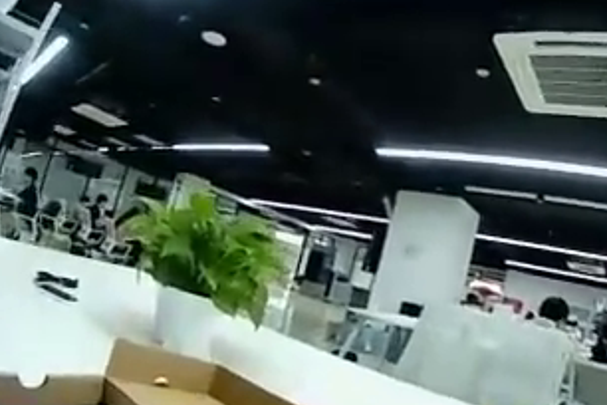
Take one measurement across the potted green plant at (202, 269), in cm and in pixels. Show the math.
Actual span ~ 25.8 cm
Edge pixels: (160, 282), (278, 248)
Span in the image = sqrt((278 - 160)**2 + (282 - 248)**2) = 123 px
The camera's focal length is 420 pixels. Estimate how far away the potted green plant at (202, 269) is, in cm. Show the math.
Distance from the camera = focal length * actual span / span in the image = 420 * 25.8 / 123 = 88.1 cm
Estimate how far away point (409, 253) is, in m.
5.236
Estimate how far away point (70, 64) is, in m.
4.068
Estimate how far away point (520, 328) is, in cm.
108.0
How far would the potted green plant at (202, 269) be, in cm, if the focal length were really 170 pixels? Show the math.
Distance from the camera = focal length * actual span / span in the image = 170 * 25.8 / 123 = 35.7 cm
